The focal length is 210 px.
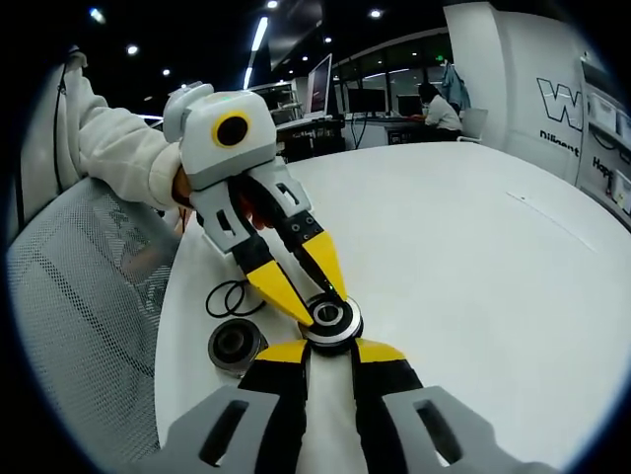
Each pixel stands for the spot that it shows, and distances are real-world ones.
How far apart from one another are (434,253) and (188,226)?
38.1 cm

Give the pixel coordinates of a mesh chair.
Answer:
[89,297]

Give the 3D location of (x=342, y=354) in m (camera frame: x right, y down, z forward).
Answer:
(0.011, 0.072, 0.121)

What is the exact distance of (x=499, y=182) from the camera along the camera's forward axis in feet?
1.080

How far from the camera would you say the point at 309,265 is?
5.63 inches

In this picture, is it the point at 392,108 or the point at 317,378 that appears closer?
the point at 317,378

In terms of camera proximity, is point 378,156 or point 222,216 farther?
point 378,156

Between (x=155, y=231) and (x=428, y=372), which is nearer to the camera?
(x=428, y=372)

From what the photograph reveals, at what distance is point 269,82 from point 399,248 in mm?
5390

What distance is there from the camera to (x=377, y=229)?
0.233 metres

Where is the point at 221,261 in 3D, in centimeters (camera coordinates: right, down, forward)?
(-12.1, 2.2, 22.2)

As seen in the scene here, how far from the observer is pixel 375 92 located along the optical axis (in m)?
2.211

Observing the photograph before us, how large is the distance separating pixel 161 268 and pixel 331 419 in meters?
0.282

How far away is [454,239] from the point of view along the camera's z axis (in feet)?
0.653

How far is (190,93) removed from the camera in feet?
0.349

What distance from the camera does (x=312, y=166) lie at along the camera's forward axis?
49.5cm

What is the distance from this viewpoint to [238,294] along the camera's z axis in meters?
0.176

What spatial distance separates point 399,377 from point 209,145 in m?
0.166
